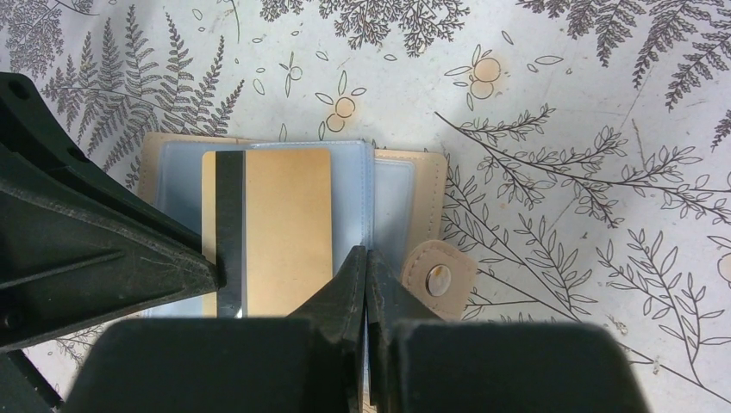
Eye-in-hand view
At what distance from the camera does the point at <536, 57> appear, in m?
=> About 0.14 m
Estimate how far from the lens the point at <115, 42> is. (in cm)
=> About 22 cm
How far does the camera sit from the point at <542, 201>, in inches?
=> About 5 in
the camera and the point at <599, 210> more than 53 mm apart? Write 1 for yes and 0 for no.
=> 1
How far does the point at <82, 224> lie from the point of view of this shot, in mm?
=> About 134 mm
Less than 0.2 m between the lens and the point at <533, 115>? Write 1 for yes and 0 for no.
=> 1
